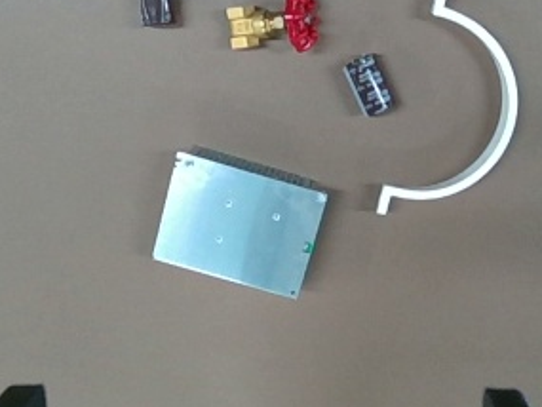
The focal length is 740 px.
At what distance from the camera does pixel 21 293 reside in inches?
27.84

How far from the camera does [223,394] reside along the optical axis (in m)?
0.715

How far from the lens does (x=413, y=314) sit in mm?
676

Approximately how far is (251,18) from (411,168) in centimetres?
18.9

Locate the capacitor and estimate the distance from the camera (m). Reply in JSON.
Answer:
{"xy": [366, 84], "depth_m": 0.599}

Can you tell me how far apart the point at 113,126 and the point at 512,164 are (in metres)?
0.351

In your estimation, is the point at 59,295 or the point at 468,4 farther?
the point at 59,295

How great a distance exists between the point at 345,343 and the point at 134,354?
0.653ft

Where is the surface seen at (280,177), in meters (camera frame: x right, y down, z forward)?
(0.009, -0.022, 0.627)

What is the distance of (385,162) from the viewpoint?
0.640 meters

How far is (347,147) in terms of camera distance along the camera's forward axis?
25.17 inches

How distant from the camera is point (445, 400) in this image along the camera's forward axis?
696mm

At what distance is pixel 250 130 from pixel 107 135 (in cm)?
12.7

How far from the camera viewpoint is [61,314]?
709 millimetres

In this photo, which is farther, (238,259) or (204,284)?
(204,284)

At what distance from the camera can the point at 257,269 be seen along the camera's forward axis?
25.08 inches

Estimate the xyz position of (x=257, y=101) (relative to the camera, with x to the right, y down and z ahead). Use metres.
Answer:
(-0.011, -0.089, 0.636)
